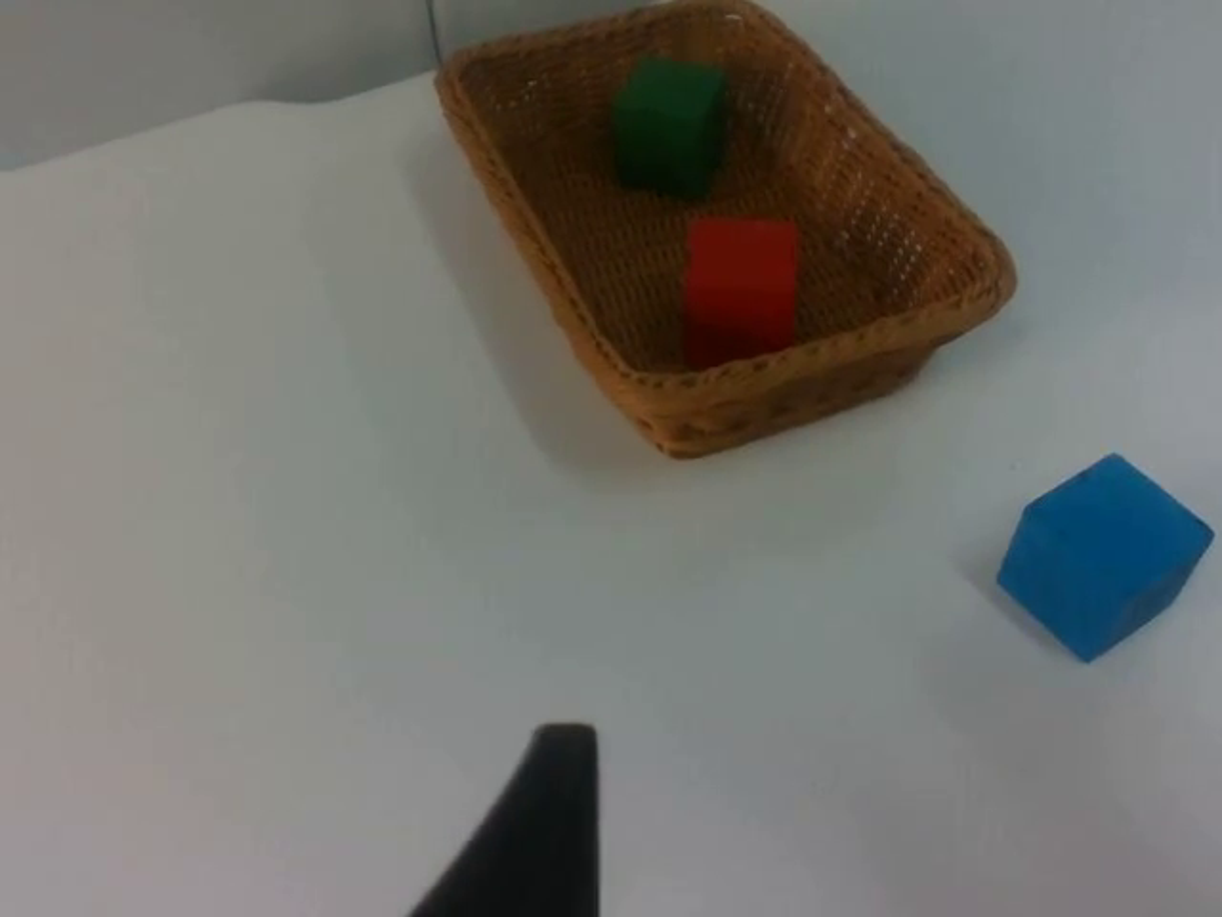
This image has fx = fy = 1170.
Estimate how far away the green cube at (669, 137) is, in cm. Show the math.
Real span ~ 6.8 cm
Opposite edges: (669, 60), (669, 193)
Span in pixels = 193 - 60 = 133 px
Depth = focal length * real span / span in pixels = 1170 * 6.8 / 133 = 59.8 cm
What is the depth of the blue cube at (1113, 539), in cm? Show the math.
Real span ~ 6.7 cm
Opposite edges: (1040, 619), (1160, 489)
Span in pixels = sqrt((1160 - 1040)**2 + (619 - 489)**2) = 177 px
Depth = focal length * real span / span in pixels = 1170 * 6.7 / 177 = 44.3 cm
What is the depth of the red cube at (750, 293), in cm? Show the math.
Real span ~ 4.7 cm
Opposite edges: (686, 293), (795, 293)
Span in pixels = 795 - 686 = 109 px
Depth = focal length * real span / span in pixels = 1170 * 4.7 / 109 = 50.4 cm
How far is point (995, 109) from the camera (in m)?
0.701
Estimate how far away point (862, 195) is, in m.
0.582
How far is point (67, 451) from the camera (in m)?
0.530
